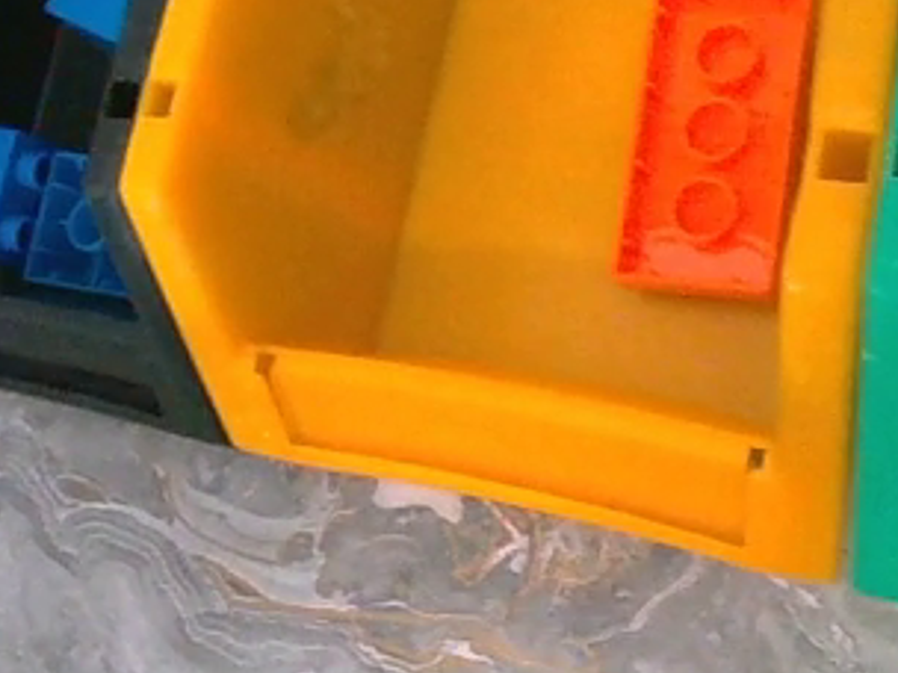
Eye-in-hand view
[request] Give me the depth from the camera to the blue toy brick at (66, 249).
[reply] 27.3 centimetres
